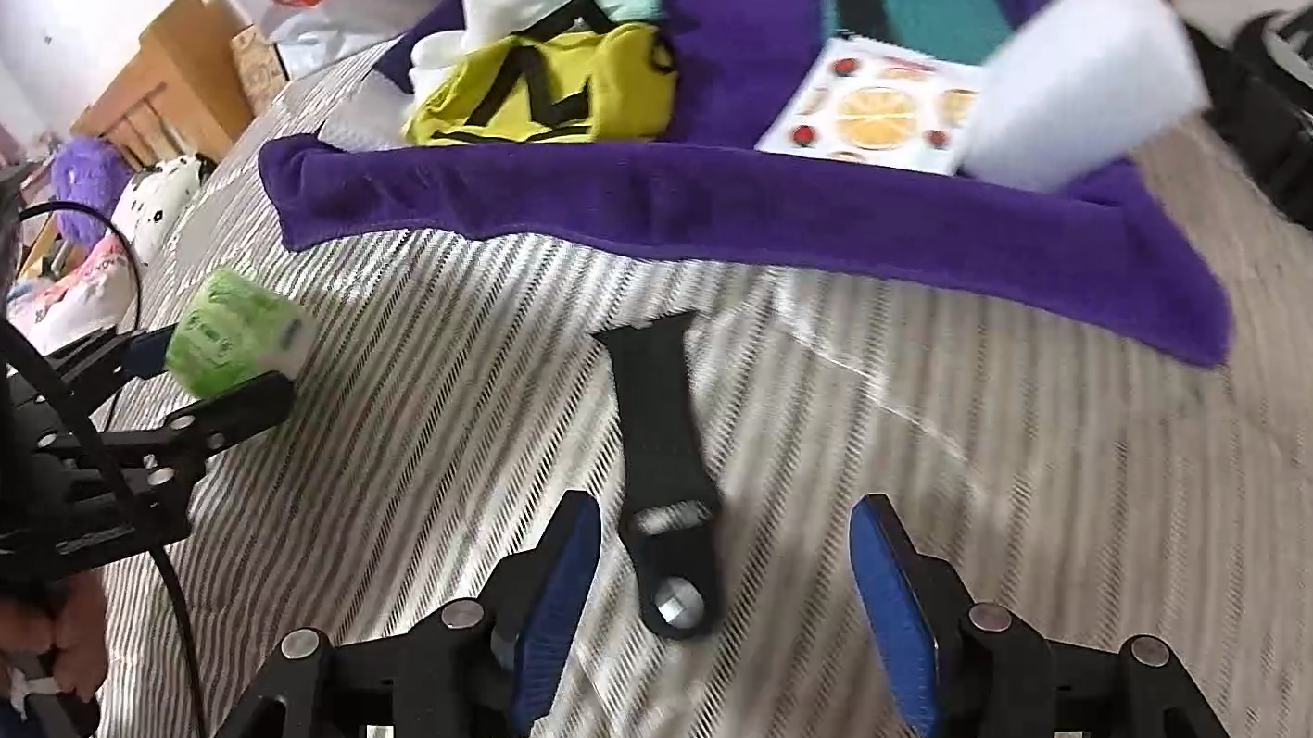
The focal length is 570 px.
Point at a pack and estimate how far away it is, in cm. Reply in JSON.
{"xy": [234, 331], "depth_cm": 14.5}
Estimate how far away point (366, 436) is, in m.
0.167
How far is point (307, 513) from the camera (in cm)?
15.5
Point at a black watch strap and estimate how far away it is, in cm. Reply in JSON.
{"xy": [661, 433], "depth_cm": 15.3}
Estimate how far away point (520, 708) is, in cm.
6.3
